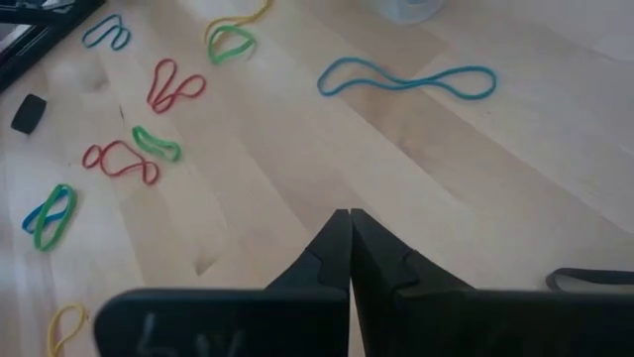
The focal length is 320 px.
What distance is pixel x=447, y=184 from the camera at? Seen from the camera, pixel x=447, y=184 lies at a depth of 22.1 cm.
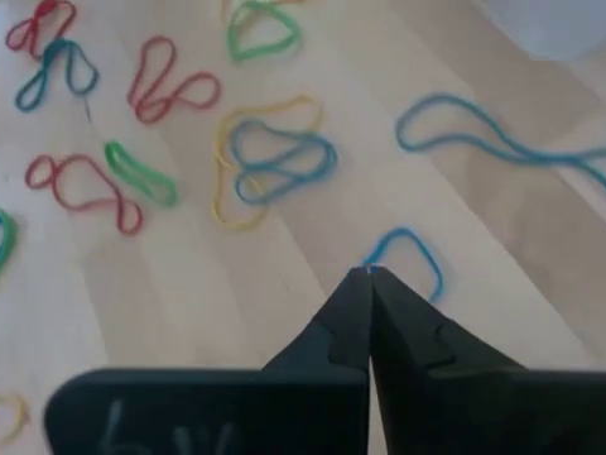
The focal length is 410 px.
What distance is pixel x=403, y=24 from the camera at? Seen from the camera, pixel x=403, y=24 lies at a depth of 27.9 cm.
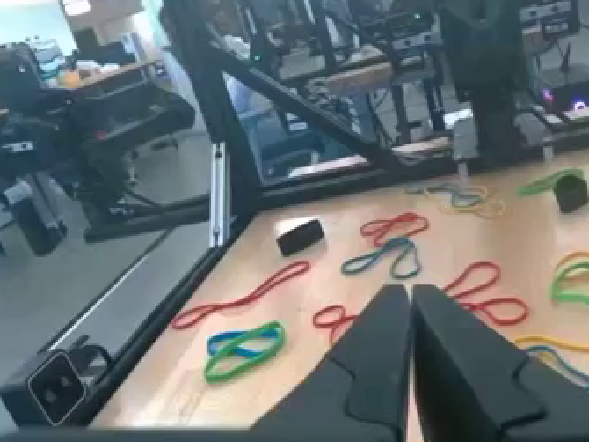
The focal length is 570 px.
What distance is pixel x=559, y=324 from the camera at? Seen from the camera, pixel x=559, y=324 lies at a depth of 38.0 cm.
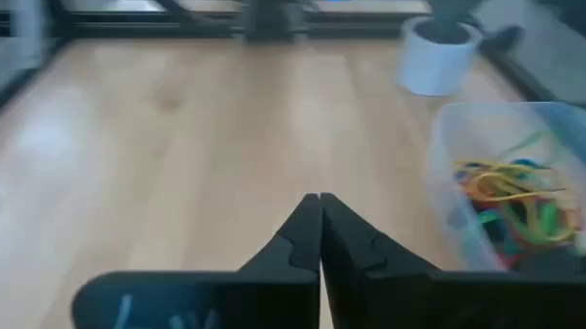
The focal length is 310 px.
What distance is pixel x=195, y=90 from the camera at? Seen from the camera, pixel x=195, y=90 lies at a depth of 45.1 cm.
